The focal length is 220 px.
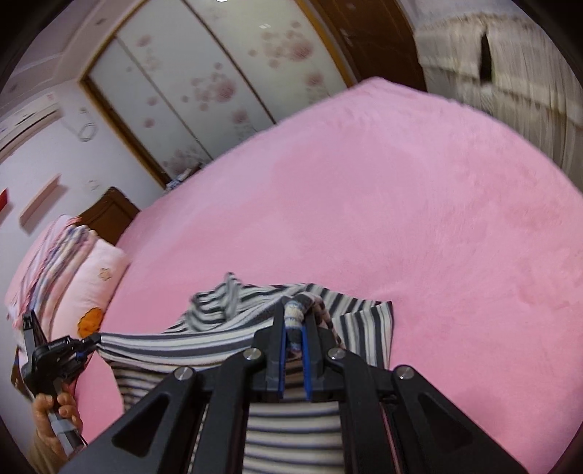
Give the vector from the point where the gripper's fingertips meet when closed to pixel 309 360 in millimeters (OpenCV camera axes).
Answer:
(5, 4, -52)

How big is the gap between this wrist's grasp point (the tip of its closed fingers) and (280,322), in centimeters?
3.0

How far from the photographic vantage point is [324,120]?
0.73 metres

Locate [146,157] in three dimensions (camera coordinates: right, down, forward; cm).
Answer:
(-153.2, -99.2, 181.0)

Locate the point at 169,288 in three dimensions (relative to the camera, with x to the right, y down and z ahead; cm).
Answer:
(-31.6, 9.4, 50.3)

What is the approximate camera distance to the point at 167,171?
6.533 ft

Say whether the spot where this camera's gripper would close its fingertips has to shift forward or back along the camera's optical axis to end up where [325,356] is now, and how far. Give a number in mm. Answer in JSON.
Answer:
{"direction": "back", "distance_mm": 50}

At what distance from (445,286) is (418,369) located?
90mm

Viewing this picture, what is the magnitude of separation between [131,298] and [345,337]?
75.9 cm

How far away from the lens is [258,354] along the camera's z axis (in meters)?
0.08

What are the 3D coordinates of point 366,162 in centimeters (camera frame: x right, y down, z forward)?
(14.8, -18.1, 40.6)

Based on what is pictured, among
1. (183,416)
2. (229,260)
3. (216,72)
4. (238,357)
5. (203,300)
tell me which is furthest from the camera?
(216,72)

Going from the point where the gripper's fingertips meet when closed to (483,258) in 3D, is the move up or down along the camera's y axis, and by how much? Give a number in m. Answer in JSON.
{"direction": "up", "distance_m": 0.029}

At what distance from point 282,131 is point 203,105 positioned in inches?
45.75

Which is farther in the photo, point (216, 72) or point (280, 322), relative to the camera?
point (216, 72)

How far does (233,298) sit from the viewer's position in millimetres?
318

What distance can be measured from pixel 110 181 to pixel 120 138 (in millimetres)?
553

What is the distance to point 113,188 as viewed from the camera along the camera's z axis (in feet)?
4.43

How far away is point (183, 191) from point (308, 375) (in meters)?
1.34

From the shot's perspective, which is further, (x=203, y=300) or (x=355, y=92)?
(x=355, y=92)

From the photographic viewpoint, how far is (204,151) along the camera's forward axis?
72.15 inches

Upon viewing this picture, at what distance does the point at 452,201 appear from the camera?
0.792ft

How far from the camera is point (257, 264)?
1.231 feet

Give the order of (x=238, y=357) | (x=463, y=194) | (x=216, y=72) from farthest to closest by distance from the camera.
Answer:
1. (x=216, y=72)
2. (x=463, y=194)
3. (x=238, y=357)

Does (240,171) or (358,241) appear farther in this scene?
(240,171)

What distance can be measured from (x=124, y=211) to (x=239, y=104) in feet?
4.26

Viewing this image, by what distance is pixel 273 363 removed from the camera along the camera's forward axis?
76 mm
